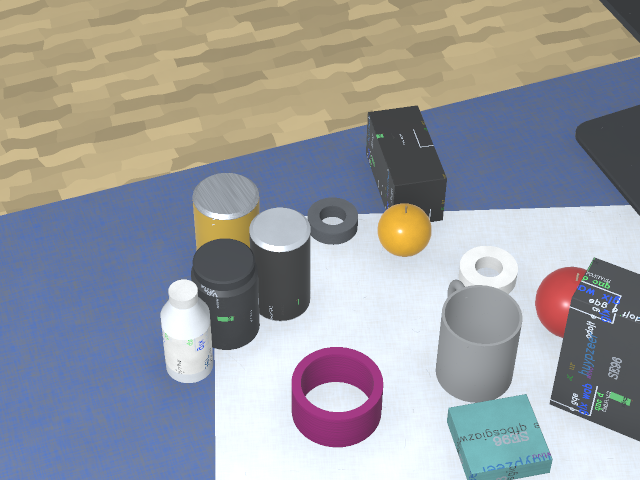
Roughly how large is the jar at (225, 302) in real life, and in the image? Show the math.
True size ≈ 12.4 cm
Edges: (222, 239), (228, 349)
Apparent size = √((228 − 222)² + (349 − 239)²) = 110 px
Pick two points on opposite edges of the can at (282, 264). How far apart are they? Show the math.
True size ≈ 5.9 cm
Edges: (257, 264), (310, 264)
Apparent size = 310 − 257 = 53 px
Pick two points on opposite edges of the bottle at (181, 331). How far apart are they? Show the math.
True size ≈ 5.1 cm
Edges: (162, 333), (210, 329)
Apparent size = √((210 − 162)² + (333 − 329)²) = 48 px
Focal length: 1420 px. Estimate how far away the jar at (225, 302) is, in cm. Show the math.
Depth = focal length × true size / apparent size = 1420 × 12.4 / 110 = 160.1 cm
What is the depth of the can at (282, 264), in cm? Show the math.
Depth = focal length × true size / apparent size = 1420 × 5.9 / 53 = 158.1 cm
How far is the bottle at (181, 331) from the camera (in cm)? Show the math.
Depth = focal length × true size / apparent size = 1420 × 5.1 / 48 = 150.9 cm
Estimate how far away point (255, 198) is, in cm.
157.4
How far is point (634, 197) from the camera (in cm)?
172.2
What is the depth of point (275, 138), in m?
2.938
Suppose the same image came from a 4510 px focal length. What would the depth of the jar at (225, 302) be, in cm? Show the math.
Depth = focal length × true size / apparent size = 4510 × 12.4 / 110 = 508.4 cm
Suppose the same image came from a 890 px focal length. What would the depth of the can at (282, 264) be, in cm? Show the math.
Depth = focal length × true size / apparent size = 890 × 5.9 / 53 = 99.1 cm
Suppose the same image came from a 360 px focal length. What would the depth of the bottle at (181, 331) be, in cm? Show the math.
Depth = focal length × true size / apparent size = 360 × 5.1 / 48 = 38.2 cm
